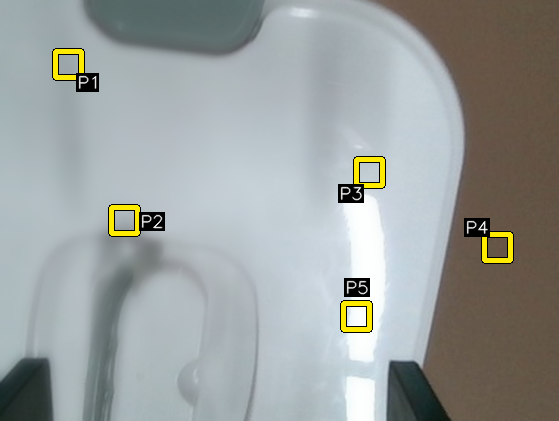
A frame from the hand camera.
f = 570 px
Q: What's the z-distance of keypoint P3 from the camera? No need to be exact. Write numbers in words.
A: Twenty-three centimetres
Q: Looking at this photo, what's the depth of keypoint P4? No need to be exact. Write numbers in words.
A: Forty centimetres
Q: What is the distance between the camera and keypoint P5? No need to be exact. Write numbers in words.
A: Twenty-five centimetres
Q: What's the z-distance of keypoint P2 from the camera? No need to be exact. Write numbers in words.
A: Twenty-three centimetres
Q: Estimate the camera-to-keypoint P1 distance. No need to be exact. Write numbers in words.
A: Twenty-one centimetres
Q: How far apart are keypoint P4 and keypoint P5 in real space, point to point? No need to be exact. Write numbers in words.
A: Nineteen centimetres
